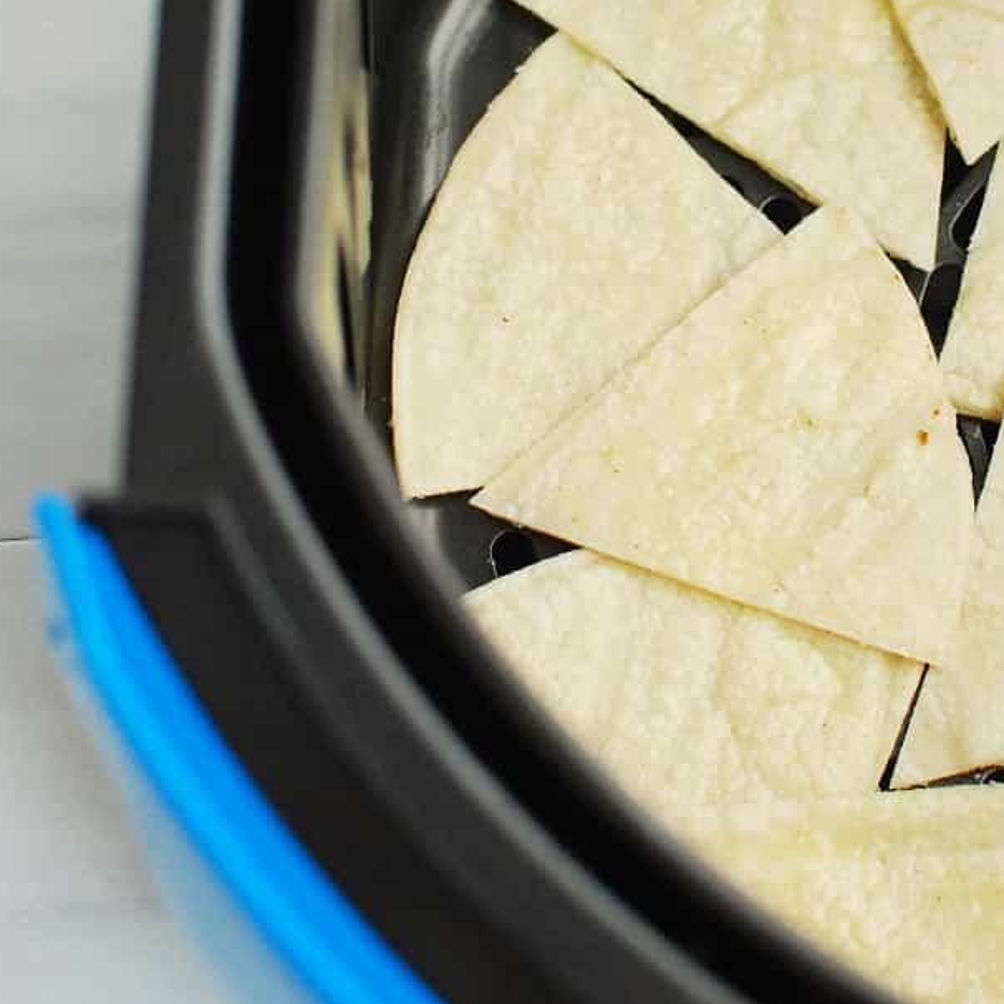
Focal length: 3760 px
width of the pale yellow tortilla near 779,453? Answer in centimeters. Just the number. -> 6.2
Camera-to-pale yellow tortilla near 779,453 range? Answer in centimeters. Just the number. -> 52.3
